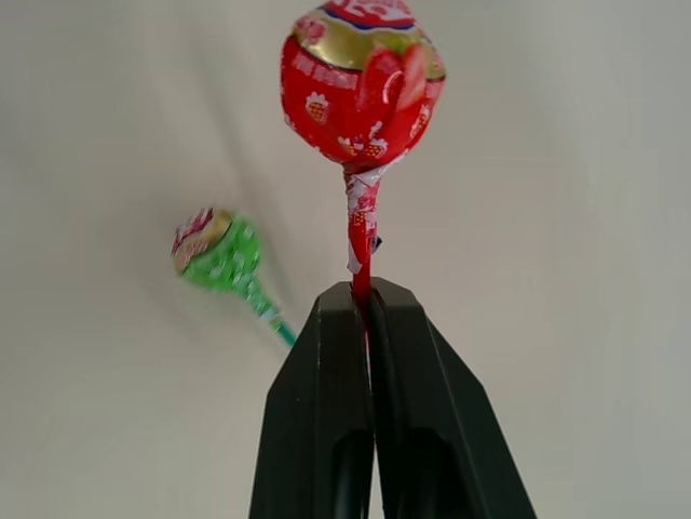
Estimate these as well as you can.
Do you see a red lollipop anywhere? Yep.
